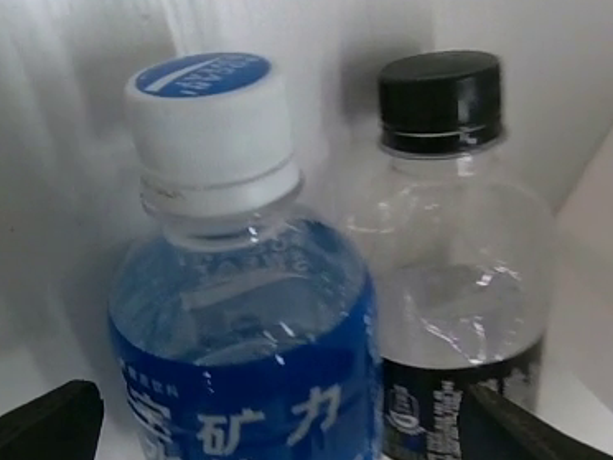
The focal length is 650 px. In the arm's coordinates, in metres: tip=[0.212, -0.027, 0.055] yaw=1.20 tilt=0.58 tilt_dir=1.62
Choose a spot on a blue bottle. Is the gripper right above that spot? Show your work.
Blue bottle: pixel (243, 309)
Where the gripper would land: (275, 397)
Offset right in the image ~ -0.007 m
Offset up in the image ~ 0.028 m
Image right, in the arm's axes = (cos(yaw), sin(yaw)) = (cos(1.20), sin(1.20)) = (0.362, 0.932)
Image up, in the arm's axes = (-sin(yaw), cos(yaw)) = (-0.932, 0.362)
Move = offset right * image right + offset up * image up = -0.007 * (0.362, 0.932) + 0.028 * (-0.932, 0.362) = (-0.029, 0.004) m
Goal = tip + move = (0.212, -0.027) + (-0.029, 0.004) = (0.183, -0.023) m
Distance to move = sqrt((-0.029)**2 + 0.004**2) = 0.029 m
Lined up (within 0.02 m)? 0.029 >= 0.02, so no
